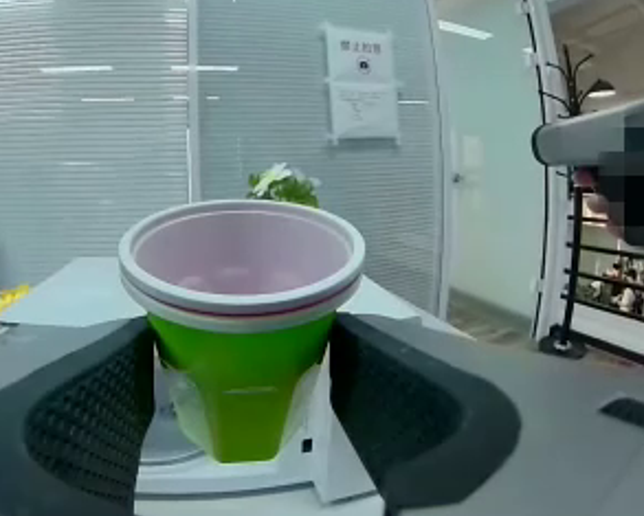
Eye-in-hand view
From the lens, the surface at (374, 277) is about 1.570 m away.
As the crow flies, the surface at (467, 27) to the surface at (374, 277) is 1.477 m.
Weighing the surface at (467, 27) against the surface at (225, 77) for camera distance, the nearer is the surface at (225, 77).
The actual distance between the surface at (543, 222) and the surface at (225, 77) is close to 2.204 m.
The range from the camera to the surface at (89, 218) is 0.998 m.
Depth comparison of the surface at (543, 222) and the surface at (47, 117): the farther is the surface at (543, 222).
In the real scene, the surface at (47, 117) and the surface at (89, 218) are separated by 0.405 m, point to point.
